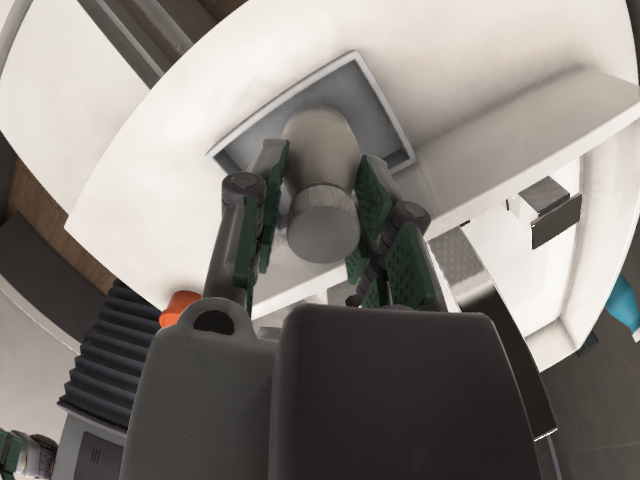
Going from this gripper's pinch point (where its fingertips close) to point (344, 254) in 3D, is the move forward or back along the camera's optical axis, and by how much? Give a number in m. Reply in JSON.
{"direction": "back", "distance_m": 0.029}

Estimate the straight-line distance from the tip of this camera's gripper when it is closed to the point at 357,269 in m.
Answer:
0.04

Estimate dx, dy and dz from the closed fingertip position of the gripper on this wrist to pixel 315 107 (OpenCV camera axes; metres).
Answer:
(-0.002, -0.075, 0.039)

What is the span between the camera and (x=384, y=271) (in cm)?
11.5

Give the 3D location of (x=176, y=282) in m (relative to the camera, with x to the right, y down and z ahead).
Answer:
(-0.193, 0.057, 0.327)

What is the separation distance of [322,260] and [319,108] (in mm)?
117

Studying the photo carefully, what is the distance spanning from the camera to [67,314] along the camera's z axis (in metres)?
1.16

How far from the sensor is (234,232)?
7.1 cm

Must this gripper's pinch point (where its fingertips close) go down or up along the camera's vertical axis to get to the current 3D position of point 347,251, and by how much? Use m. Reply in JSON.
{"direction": "down", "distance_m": 0.022}

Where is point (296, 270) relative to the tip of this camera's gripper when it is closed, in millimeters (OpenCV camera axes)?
(-16, 40, 63)

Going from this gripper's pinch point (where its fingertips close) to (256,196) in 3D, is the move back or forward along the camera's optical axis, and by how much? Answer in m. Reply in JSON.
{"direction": "back", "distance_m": 0.048}

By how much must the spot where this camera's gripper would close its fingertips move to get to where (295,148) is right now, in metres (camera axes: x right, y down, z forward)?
(-0.011, -0.029, -0.002)

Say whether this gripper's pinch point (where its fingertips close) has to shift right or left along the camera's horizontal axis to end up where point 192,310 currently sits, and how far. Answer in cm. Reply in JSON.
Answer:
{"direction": "left", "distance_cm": 2.4}

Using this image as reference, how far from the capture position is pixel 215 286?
6.2 cm

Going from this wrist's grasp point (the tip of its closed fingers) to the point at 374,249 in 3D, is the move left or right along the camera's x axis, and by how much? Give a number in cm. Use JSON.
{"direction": "right", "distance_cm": 2.7}

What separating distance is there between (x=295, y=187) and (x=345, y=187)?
0.074 feet

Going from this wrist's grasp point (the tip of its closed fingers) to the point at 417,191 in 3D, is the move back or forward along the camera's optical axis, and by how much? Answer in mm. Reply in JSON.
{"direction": "forward", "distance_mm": 44}

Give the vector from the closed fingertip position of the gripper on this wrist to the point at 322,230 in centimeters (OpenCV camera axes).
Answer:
(0.2, 1.4, -3.7)

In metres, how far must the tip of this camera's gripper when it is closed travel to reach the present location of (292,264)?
0.08

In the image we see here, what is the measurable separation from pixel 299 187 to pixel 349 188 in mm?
24
